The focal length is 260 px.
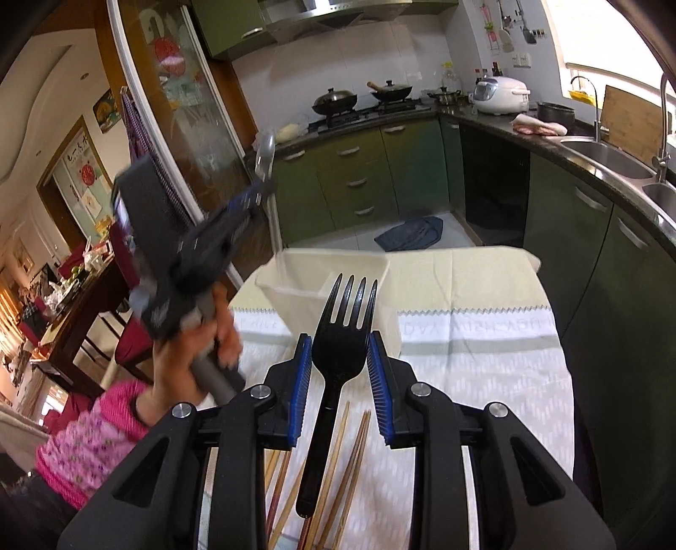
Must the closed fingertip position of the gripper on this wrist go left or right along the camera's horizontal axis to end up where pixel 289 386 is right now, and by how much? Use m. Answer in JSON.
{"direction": "left", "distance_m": 0.017}

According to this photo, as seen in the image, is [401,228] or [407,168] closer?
[407,168]

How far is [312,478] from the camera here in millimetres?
75

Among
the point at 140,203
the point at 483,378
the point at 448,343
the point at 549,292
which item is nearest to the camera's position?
the point at 140,203

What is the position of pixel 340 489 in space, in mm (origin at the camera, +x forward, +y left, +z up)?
(222, -5, -235)

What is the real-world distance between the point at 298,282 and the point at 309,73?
1.99 m

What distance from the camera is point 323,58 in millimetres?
1443

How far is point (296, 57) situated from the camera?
1.43 metres

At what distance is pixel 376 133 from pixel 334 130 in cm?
26.1

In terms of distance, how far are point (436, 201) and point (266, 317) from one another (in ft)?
5.42

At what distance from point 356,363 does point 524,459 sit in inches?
3.36

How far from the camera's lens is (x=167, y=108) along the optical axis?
78.7cm

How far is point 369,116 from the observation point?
145.9 centimetres

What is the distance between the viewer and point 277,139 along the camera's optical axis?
158.2cm

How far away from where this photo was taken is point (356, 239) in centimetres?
188.4

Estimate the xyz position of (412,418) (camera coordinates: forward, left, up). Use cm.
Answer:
(6.8, -2.3, -4.2)

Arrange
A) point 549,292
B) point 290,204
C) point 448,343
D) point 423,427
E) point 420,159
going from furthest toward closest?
point 290,204, point 420,159, point 549,292, point 448,343, point 423,427

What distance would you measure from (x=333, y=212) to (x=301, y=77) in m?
1.13

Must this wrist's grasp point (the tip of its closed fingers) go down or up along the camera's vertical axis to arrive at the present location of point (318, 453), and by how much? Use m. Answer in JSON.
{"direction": "down", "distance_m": 0.031}

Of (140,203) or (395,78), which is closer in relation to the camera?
(140,203)

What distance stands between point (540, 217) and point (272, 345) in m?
0.97

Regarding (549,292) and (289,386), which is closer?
(289,386)

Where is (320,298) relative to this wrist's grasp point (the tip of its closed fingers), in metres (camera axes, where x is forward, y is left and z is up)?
(0.107, 0.015, 0.019)

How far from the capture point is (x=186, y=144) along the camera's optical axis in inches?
36.95

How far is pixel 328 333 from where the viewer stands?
122 mm

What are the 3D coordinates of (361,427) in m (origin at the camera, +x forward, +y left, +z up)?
(0.275, -0.030, -0.176)

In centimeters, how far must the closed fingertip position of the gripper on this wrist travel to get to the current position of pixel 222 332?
12.0
